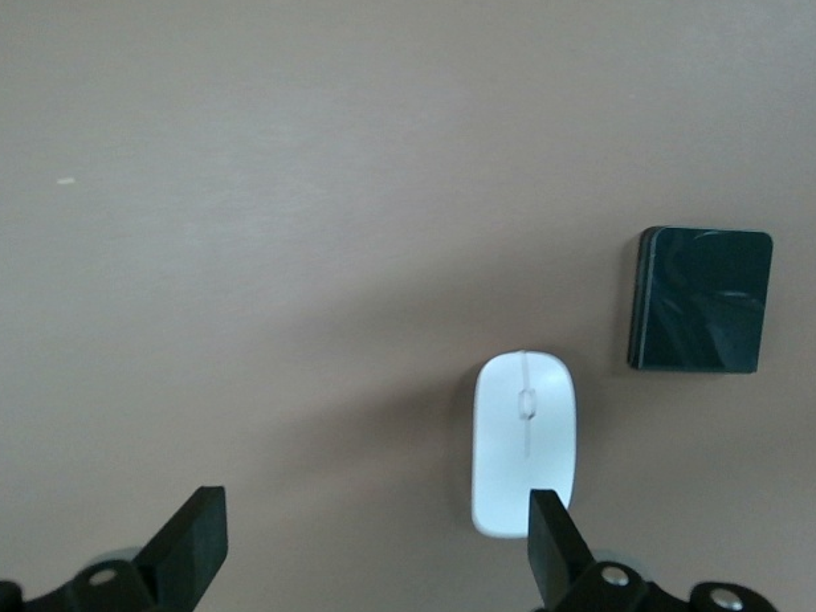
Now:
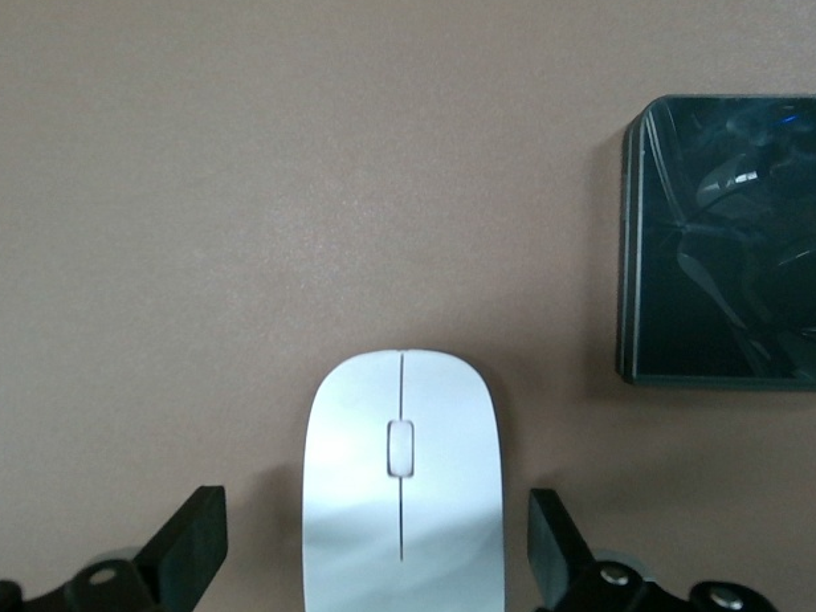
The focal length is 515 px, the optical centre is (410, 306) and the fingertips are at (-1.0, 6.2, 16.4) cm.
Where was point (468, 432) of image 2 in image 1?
[559, 397]
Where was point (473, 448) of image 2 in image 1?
[561, 404]
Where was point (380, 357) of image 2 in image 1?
[514, 355]
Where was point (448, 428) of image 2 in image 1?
[549, 394]
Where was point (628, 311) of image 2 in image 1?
[638, 333]
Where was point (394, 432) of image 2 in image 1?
[524, 396]
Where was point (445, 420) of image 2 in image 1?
[548, 391]
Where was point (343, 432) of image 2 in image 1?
[498, 396]
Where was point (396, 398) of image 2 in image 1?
[523, 378]
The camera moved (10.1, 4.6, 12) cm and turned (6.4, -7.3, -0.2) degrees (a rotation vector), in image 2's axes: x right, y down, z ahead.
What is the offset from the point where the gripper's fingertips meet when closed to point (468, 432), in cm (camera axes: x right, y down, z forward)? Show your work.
In image 1: (559, 397)
Lens distortion: small
With the camera's turn undone = (559, 397) rotated by (-6.4, 7.3, 0.2) degrees = (638, 464)
Parallax in x = 638 - 468 = 170 px
Pixels from centre = 638 - 410 = 228 px
Depth = (focal length * move right - pixels from centre * move ahead) / parallax = (515 * 10.1 - 228 * 12) / 170 = (5201.5 - 2736) / 170 = 2465.5 / 170 = 14.5 cm
Right of the camera = (x - centre x) * depth / focal length = (468 - 410) * 14.5 / 515 = 1.6 cm
Down from the camera = (y - centre y) * depth / focal length = (432 - 306) * 14.5 / 515 = 3.5 cm
From the fingertips = (right, down, depth) - fingertips = (1.6, 3.5, 14.5) - (-1.0, 6.2, 16.4) = (2.6, -2.7, -1.9) cm
Would closing now pinch that exact spot? no
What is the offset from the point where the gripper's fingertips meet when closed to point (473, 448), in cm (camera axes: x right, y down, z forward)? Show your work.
In image 1: (561, 404)
Lens distortion: small
With the camera's turn undone = (561, 404) rotated by (-6.4, 7.3, 0.2) degrees = (641, 472)
Parallax in x = 641 - 473 = 168 px
Pixels from centre = 641 - 410 = 231 px
Depth = (focal length * move right - pixels from centre * move ahead) / parallax = (515 * 10.1 - 231 * 12) / 168 = (5201.5 - 2772) / 168 = 2429.5 / 168 = 14.5 cm
Right of the camera = (x - centre x) * depth / focal length = (473 - 410) * 14.5 / 515 = 1.8 cm
Down from the camera = (y - centre y) * depth / focal length = (448 - 306) * 14.5 / 515 = 4.0 cm
From the fingertips = (right, down, depth) - fingertips = (1.8, 4.0, 14.5) - (-1.0, 6.2, 16.4) = (2.8, -2.2, -1.9) cm
Would closing now pinch that exact spot? no
